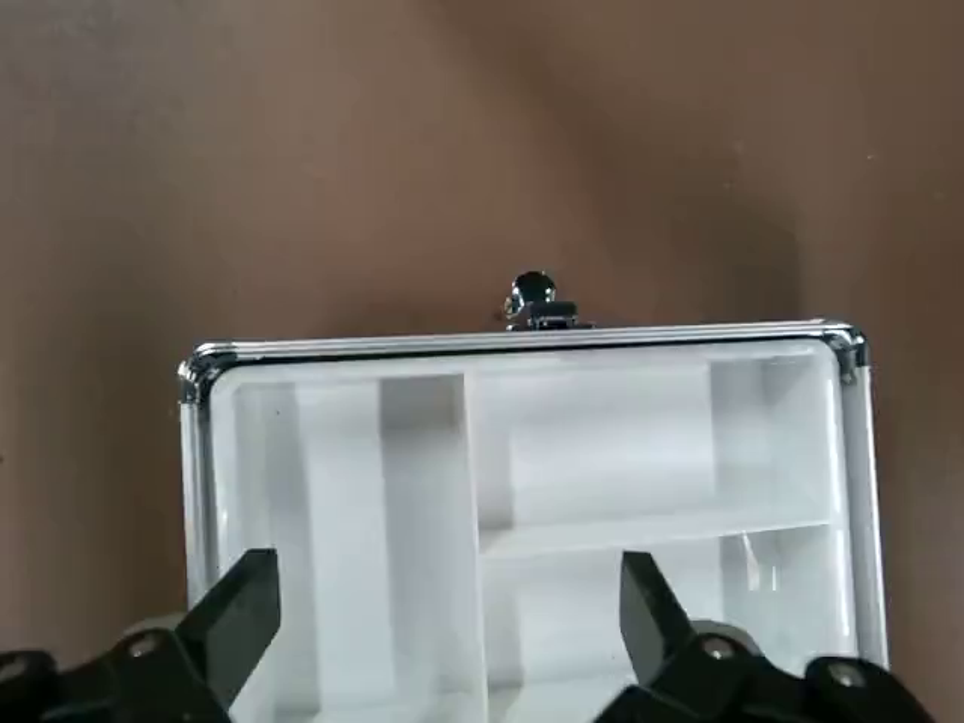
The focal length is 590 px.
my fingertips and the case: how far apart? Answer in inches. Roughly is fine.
3 inches.
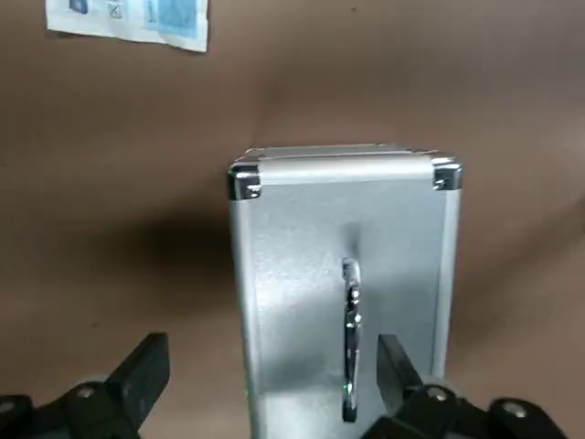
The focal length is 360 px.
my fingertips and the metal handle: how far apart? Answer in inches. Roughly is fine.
4 inches.
